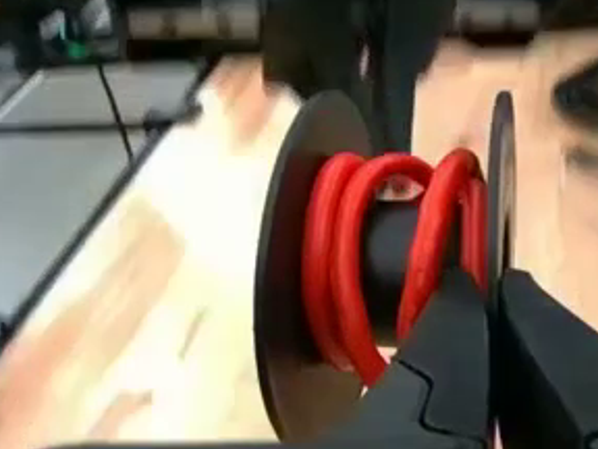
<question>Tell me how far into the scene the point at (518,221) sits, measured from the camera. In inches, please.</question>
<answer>Around 16.8 in</answer>
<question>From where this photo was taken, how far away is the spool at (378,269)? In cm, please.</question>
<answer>Around 11.8 cm</answer>
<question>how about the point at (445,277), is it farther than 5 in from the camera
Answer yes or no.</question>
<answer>No</answer>
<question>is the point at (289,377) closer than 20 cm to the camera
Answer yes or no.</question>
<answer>Yes</answer>
